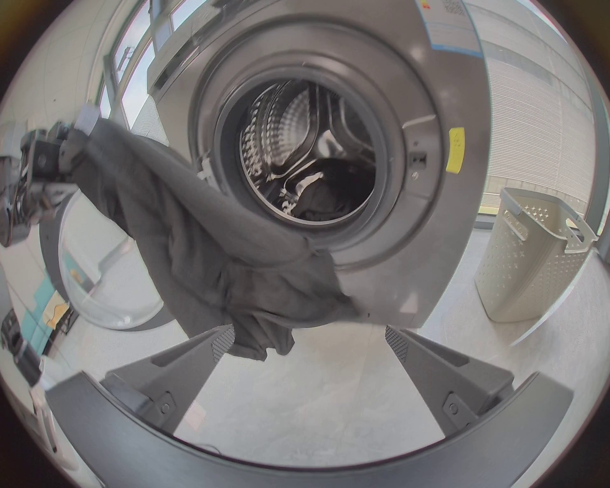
* **the point at [286, 138] z-depth:** 50.0 cm.
* **further back: the point at [325, 229] or the point at [219, 147]:** The point at [325, 229].
* **sensor-to-point at [181, 147] distance:** 28.5 cm.
